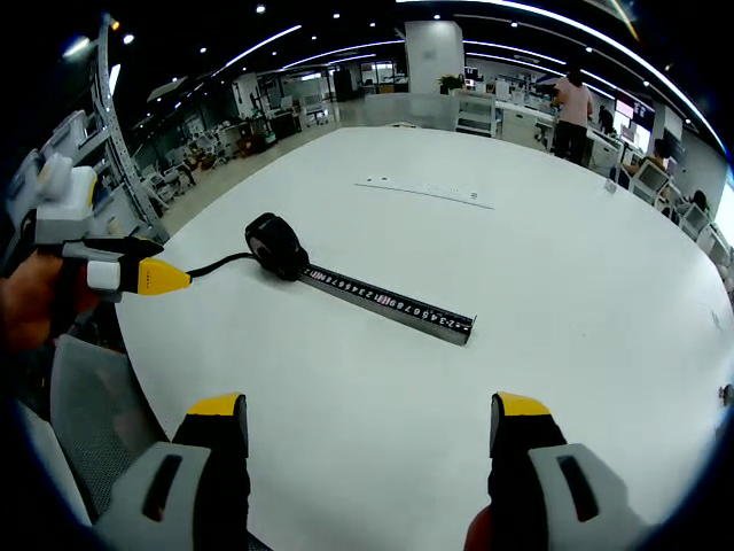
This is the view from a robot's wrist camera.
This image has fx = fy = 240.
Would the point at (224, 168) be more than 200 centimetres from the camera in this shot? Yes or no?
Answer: Yes
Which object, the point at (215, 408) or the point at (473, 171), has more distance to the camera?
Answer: point at (473, 171)
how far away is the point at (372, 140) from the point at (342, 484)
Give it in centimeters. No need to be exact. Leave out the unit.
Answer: 93
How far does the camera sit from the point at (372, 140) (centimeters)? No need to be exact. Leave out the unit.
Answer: 77
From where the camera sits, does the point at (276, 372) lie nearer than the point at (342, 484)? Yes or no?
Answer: No
